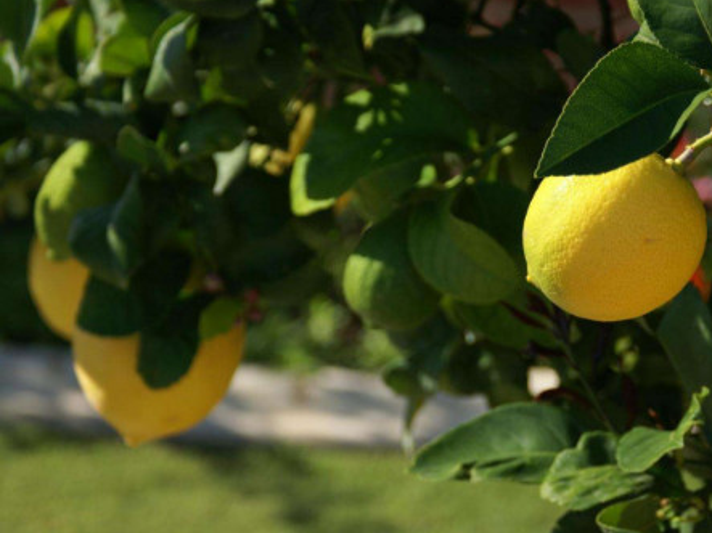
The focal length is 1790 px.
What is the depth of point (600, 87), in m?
0.649
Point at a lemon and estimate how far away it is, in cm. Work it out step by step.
Pixel: (614, 240)
Opposite edges: (526, 262), (704, 215)
Size in the image = sqrt((704 - 526)^2 + (262 - 215)^2) = 184 px
Actual size ≈ 7.3 cm
Depth = focal length * actual size / size in the image = 1790 * 7.3 / 184 = 71.0 cm
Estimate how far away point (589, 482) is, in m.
0.788
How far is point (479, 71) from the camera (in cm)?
84.8
